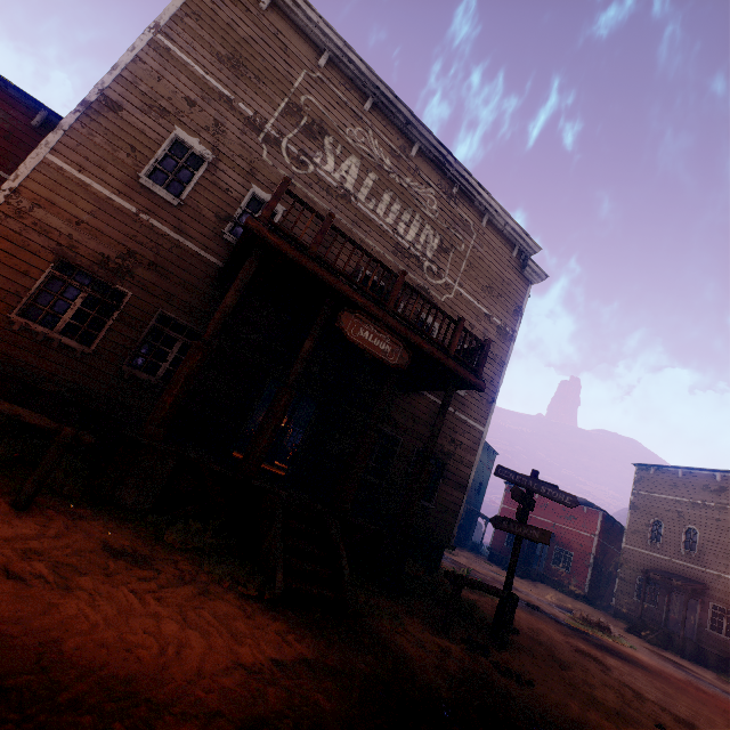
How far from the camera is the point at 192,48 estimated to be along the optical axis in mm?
8938

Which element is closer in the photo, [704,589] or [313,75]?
[313,75]

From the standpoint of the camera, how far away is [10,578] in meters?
2.74

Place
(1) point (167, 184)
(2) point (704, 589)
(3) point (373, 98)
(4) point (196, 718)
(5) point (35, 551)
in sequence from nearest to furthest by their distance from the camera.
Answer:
(4) point (196, 718), (5) point (35, 551), (1) point (167, 184), (3) point (373, 98), (2) point (704, 589)

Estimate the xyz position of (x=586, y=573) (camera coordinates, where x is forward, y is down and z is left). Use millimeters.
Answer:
(27359, 15603, -16629)

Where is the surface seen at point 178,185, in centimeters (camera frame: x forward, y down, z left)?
(909, -447, 464)

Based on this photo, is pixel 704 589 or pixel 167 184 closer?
pixel 167 184

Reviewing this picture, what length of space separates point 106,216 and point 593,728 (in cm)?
1201

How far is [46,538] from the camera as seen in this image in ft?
11.5

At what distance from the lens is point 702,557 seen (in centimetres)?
2241

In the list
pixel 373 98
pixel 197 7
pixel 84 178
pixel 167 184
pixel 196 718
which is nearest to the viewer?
pixel 196 718

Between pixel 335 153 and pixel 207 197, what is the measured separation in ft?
13.6

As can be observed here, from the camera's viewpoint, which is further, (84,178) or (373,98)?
(373,98)

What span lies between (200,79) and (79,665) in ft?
37.3

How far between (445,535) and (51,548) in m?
10.8

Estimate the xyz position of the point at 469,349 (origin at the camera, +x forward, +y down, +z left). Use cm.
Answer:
(862, -36, -247)

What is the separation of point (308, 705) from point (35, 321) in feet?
27.3

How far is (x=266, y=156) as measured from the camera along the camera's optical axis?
9680 millimetres

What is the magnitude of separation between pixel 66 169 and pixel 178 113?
112 inches

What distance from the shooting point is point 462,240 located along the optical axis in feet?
43.2

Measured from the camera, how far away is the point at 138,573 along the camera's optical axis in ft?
11.8

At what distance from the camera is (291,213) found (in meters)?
9.93

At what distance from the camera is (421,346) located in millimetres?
7691
